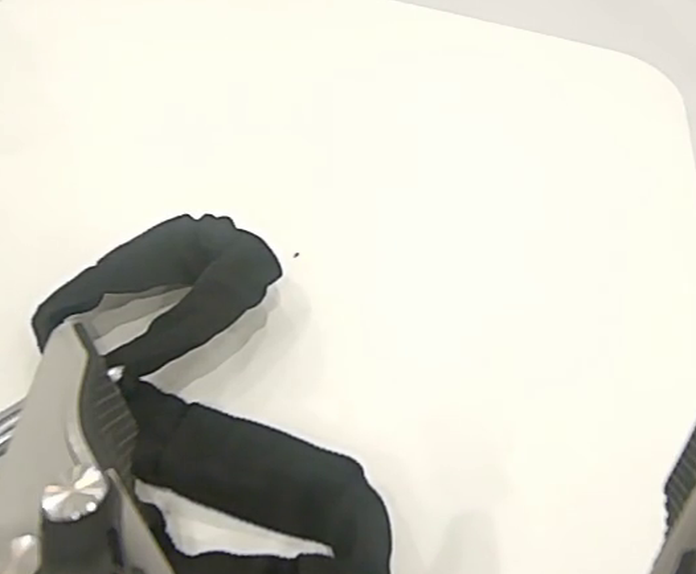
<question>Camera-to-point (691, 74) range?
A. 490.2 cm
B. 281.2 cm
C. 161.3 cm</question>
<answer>C</answer>
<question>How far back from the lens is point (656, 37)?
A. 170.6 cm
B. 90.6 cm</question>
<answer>A</answer>
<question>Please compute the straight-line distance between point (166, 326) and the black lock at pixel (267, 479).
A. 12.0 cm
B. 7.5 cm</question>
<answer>B</answer>
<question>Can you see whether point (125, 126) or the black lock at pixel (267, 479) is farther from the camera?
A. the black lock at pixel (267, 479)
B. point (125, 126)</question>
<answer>B</answer>
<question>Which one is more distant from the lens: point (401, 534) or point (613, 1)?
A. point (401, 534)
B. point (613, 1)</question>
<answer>B</answer>
